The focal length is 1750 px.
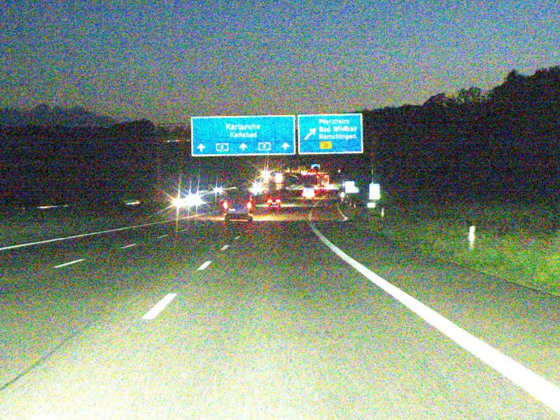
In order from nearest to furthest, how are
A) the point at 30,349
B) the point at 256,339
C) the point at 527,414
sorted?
the point at 527,414
the point at 30,349
the point at 256,339

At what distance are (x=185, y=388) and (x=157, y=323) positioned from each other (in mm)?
7744

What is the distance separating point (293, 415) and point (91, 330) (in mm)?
8583

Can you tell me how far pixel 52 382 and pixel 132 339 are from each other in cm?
443

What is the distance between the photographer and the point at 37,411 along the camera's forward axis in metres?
12.9

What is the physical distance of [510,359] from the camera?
57.9ft

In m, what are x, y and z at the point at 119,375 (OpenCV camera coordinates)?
(-1.43, 1.46, 15.62)

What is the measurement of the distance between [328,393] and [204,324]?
319 inches

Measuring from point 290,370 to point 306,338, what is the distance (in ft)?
11.2

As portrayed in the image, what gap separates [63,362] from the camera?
16829 millimetres

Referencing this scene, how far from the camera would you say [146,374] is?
15688 millimetres

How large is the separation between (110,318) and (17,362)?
6.56m

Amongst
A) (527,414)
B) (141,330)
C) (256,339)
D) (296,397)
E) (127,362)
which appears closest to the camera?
(527,414)

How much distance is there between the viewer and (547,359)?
17680 millimetres

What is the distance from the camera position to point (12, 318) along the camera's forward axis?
2316 cm

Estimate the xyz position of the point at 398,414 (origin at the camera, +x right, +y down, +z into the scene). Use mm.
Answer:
(874, 1495, 12882)

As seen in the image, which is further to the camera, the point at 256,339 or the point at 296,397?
the point at 256,339

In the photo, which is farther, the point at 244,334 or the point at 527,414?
the point at 244,334

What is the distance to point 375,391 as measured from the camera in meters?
14.6

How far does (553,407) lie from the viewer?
13.5 meters

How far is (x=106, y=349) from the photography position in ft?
60.4

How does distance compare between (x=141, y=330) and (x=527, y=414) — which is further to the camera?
(x=141, y=330)

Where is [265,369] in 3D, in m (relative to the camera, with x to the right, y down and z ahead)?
(-0.13, 1.48, 16.34)
